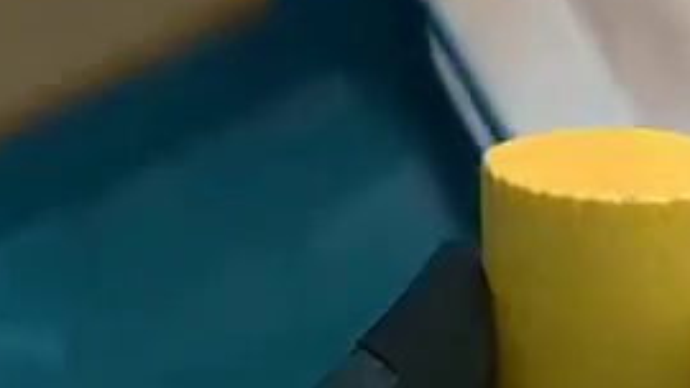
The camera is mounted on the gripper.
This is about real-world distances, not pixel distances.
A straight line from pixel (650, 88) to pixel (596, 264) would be 21.9 cm long.
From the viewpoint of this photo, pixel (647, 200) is 7.4 cm away.
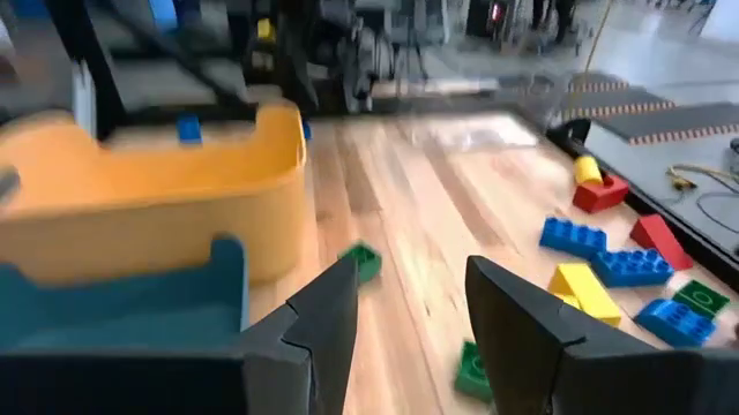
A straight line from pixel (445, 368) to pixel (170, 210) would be 24.5 cm long.
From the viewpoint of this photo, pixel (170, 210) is 28.0 cm away.
